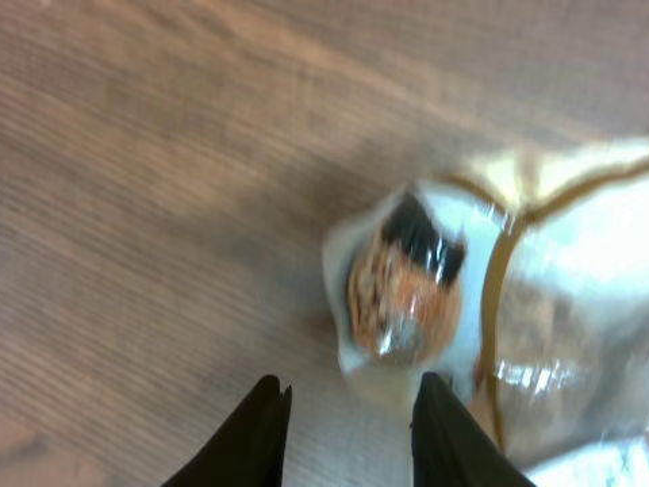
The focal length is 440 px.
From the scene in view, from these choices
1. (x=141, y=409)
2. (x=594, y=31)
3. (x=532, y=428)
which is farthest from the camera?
(x=141, y=409)

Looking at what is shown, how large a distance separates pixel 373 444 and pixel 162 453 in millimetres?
71

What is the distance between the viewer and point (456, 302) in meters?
0.107

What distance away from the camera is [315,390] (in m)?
0.140

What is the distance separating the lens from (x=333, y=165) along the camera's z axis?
0.460 feet

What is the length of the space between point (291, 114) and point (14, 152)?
0.328 ft

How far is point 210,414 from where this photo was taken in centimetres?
14.5

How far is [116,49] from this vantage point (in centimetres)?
15.2

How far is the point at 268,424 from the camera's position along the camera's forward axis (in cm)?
7.2

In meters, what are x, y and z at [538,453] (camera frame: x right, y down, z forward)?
(0.052, 0.051, 0.103)

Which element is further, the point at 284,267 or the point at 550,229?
the point at 284,267

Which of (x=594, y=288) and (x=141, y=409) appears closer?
(x=594, y=288)

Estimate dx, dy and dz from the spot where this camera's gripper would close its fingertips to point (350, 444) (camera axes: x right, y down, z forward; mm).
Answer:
(5, 30, 43)

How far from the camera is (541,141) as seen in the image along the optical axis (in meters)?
0.131

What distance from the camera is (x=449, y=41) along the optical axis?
0.444 ft

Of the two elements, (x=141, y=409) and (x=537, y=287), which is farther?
(x=141, y=409)

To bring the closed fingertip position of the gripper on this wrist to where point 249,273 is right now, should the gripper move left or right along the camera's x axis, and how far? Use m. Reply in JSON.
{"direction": "left", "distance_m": 0.027}

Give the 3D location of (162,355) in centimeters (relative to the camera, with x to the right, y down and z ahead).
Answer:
(-5.4, 3.7, 14.8)

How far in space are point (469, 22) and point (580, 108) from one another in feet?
0.142

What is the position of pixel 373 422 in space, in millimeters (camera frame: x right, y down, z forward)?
(16, 56, 137)

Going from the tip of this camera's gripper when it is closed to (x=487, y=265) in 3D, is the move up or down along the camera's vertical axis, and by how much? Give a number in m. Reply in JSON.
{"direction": "up", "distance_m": 0.028}

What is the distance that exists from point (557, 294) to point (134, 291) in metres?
0.130

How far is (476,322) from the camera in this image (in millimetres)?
104

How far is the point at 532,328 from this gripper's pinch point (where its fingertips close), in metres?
0.050

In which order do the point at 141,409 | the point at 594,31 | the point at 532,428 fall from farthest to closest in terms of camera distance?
the point at 141,409 > the point at 594,31 > the point at 532,428

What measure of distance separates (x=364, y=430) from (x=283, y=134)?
0.098 meters
